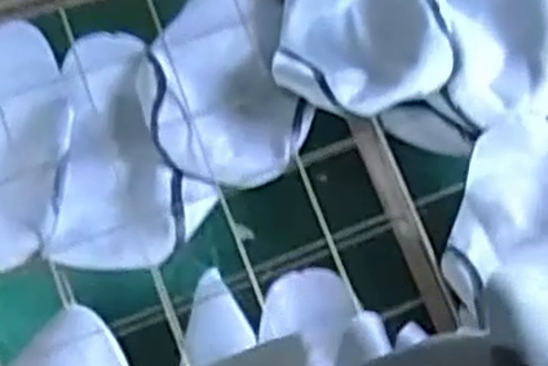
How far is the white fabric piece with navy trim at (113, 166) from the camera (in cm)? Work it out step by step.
Endpoints: (128, 34), (110, 271)
Physical size ≈ 27.9 cm
Apparent size = √((128 − 110)² + (271 − 34)²) = 238 px
Focal length ≈ 880 px
Distance = focal length × physical size / apparent size = 880 × 27.9 / 238 = 103.2 cm
